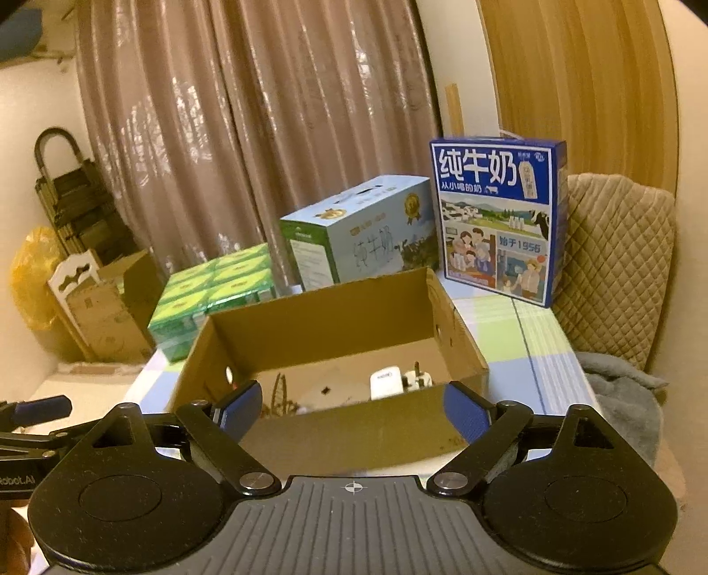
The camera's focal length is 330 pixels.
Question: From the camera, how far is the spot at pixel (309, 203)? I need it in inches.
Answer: 58.5 in

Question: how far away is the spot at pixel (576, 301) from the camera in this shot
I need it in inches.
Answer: 23.5 in

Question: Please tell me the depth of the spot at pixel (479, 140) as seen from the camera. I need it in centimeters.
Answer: 45.2 cm

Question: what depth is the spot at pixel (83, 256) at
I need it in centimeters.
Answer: 122.4 cm

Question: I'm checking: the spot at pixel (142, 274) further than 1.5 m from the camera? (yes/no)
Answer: no

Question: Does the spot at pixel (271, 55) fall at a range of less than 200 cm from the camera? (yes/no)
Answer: yes

